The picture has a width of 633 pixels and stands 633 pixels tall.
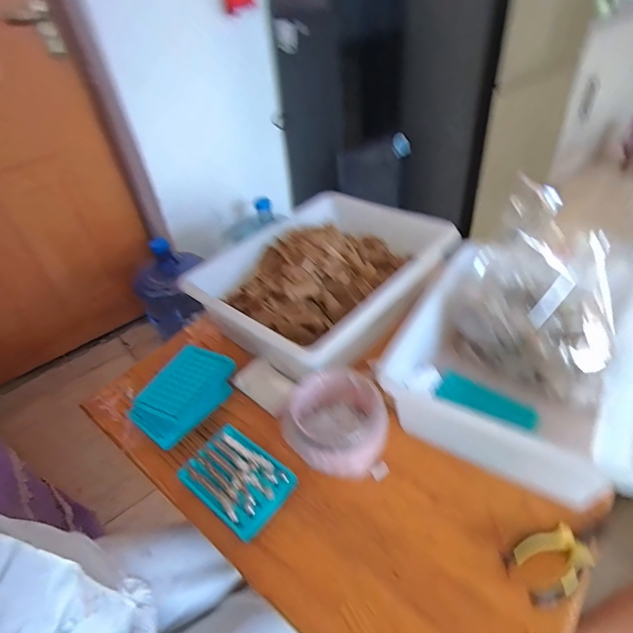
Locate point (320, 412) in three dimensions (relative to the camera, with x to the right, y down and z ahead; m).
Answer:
(0.005, 0.136, 0.573)

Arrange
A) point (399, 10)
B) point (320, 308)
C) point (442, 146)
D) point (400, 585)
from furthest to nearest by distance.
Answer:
point (442, 146) > point (399, 10) > point (320, 308) > point (400, 585)

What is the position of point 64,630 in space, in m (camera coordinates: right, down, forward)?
(-0.129, 0.161, 0.206)

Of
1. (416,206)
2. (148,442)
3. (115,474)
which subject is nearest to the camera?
(148,442)

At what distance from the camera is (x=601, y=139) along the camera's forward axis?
2252mm

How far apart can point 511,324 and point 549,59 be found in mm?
1174

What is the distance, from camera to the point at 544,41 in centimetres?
121.0

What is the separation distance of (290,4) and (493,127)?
0.724m

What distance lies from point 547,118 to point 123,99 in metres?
1.360

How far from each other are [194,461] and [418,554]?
0.297 metres

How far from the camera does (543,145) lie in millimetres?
1480

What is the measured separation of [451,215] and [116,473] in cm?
141.1

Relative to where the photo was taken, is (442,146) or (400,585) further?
(442,146)

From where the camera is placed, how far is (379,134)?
1.517 metres

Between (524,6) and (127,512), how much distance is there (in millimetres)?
1719

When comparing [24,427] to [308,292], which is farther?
[24,427]

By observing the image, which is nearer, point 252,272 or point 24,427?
point 252,272

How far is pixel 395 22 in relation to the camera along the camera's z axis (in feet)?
4.267

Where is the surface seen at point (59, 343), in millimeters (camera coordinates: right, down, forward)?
(-894, 93, 1403)

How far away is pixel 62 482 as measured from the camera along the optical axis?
1120mm

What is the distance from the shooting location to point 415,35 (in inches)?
52.87

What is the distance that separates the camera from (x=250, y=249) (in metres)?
0.762

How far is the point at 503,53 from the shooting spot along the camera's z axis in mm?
1161
